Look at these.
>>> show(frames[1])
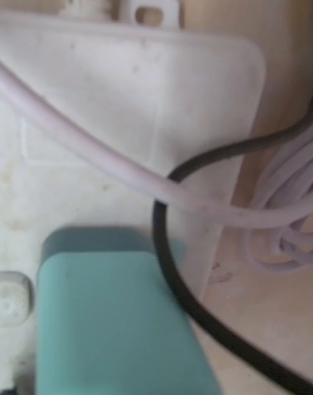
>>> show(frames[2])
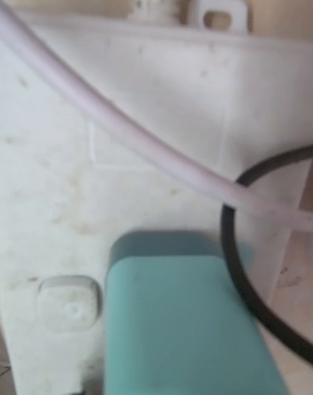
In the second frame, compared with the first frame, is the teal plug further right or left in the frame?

Right.

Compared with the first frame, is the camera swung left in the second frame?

Yes.

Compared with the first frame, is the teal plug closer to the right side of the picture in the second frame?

Yes.

